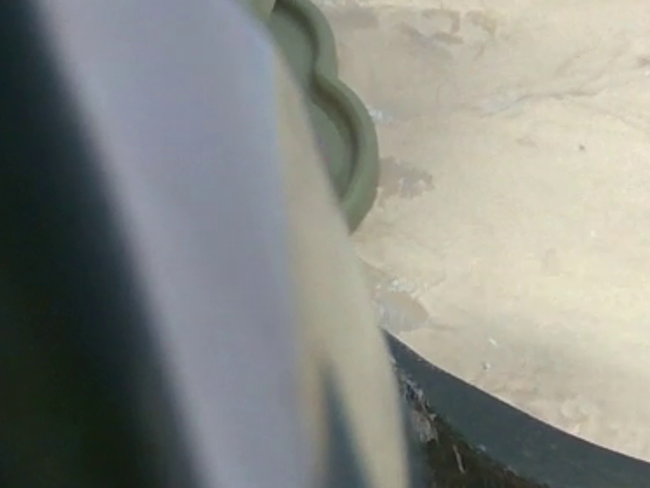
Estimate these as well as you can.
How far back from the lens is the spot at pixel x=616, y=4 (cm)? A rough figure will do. 49 cm.
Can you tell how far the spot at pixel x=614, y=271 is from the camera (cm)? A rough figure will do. 38 cm.
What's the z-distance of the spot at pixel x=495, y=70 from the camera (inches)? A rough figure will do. 18 in.
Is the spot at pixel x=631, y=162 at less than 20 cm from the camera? Nope.
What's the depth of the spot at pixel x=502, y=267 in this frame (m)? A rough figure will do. 0.38 m.
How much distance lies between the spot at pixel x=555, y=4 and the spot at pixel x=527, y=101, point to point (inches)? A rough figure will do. 3 in.
